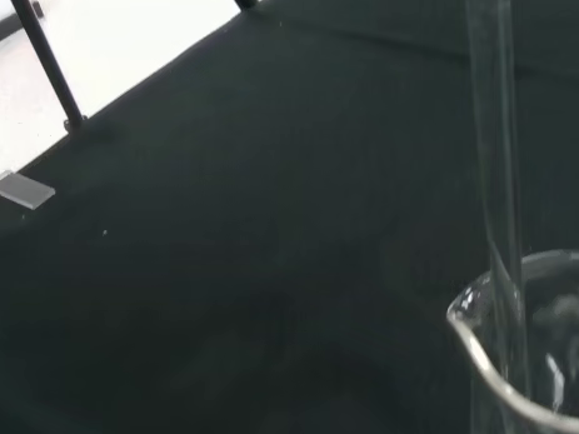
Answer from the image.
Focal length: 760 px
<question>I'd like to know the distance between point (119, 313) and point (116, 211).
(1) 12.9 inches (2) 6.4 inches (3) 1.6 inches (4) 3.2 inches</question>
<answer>(4)</answer>
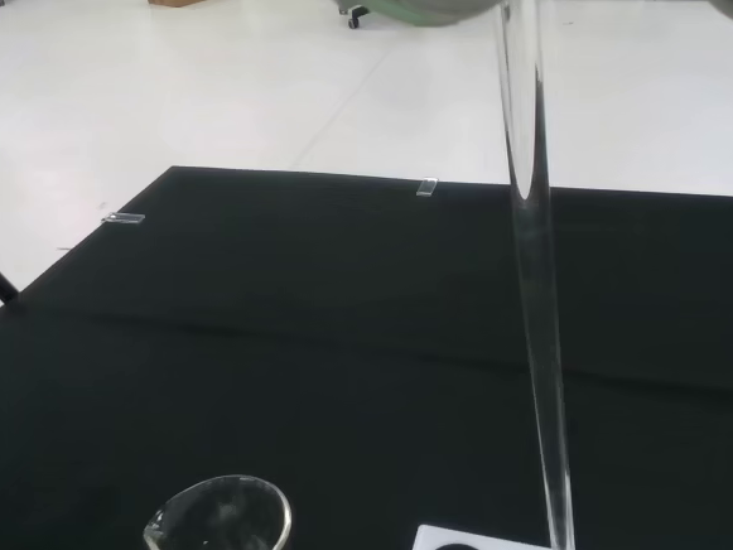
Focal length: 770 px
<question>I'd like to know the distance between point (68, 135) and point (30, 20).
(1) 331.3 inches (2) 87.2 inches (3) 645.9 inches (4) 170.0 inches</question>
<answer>(2)</answer>
